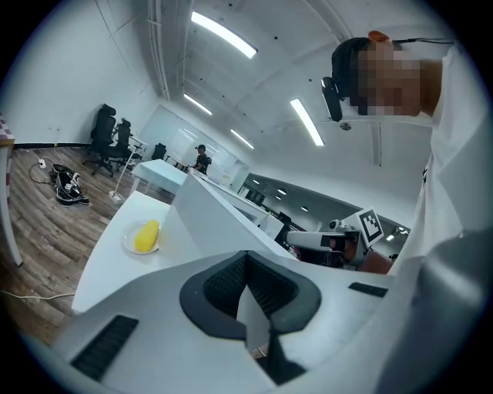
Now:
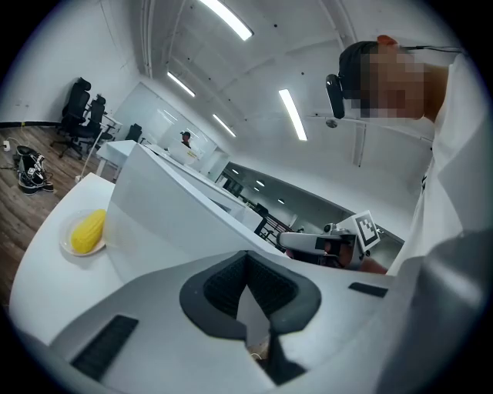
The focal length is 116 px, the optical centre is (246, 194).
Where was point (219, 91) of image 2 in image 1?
[234, 107]
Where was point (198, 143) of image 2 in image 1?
[219, 157]
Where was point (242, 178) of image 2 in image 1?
[263, 188]
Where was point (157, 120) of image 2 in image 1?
[179, 138]
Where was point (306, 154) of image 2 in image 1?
[325, 159]
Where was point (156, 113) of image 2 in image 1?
[178, 132]
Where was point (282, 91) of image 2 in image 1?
[293, 100]
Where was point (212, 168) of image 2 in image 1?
[233, 180]
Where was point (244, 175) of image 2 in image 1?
[265, 185]
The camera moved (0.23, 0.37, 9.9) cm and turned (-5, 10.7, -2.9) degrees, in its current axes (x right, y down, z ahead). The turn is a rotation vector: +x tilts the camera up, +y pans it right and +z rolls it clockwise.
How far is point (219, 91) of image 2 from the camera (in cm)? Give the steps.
Match in image 1: (234, 107)
Lens distortion: too large to triangulate
Depth: about 351.6 cm
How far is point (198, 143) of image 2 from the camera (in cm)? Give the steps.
Match in image 1: (219, 157)
Lens distortion: small
Without the rotation = (219, 157) rotated by (5, -10.7, 2.9) degrees = (196, 141)
Shift in x = 196 - 198 = -2 px, too small to triangulate
Depth: about 476.6 cm
